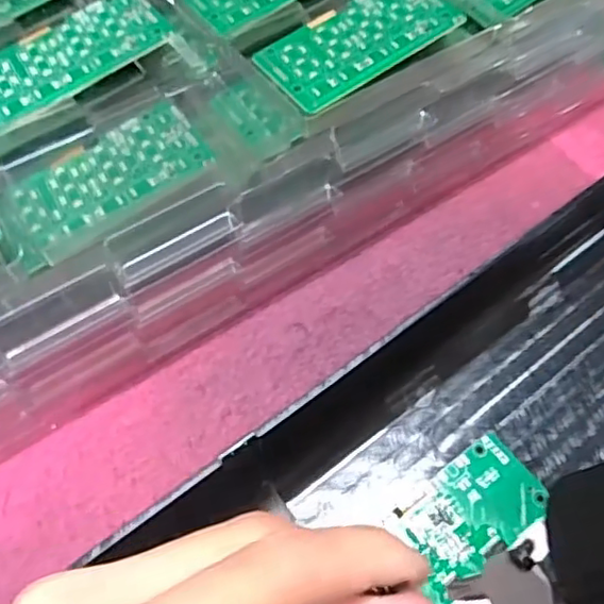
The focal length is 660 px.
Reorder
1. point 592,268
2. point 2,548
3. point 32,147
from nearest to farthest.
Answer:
point 2,548 → point 32,147 → point 592,268

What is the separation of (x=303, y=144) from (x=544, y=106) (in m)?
0.158

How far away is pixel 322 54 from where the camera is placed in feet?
1.009

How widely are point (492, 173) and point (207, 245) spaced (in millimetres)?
176

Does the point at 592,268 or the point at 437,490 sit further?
the point at 592,268

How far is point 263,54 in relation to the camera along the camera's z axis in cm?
31.0

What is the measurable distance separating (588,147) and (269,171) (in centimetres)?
19.4

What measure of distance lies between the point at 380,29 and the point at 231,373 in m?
0.177

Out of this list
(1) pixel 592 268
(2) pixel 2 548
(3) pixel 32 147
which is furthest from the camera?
(1) pixel 592 268

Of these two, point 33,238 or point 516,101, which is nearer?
point 33,238

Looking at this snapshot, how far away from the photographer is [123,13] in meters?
0.318

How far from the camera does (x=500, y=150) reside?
1.177 feet

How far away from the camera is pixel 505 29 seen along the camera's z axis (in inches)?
12.09

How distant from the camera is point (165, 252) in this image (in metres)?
0.254

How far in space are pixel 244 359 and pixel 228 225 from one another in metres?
0.066

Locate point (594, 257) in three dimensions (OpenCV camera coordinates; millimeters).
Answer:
(143, -22, 319)

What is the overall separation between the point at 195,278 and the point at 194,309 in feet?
0.078

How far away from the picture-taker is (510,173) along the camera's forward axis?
0.354 metres

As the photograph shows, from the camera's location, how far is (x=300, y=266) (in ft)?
1.054

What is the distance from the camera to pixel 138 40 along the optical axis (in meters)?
0.309

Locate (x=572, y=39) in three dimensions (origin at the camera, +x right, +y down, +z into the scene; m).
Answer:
(0.134, -0.130, 0.322)

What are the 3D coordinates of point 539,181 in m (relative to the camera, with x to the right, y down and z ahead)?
(0.126, -0.064, 0.348)

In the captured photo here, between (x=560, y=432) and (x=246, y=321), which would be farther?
(x=246, y=321)
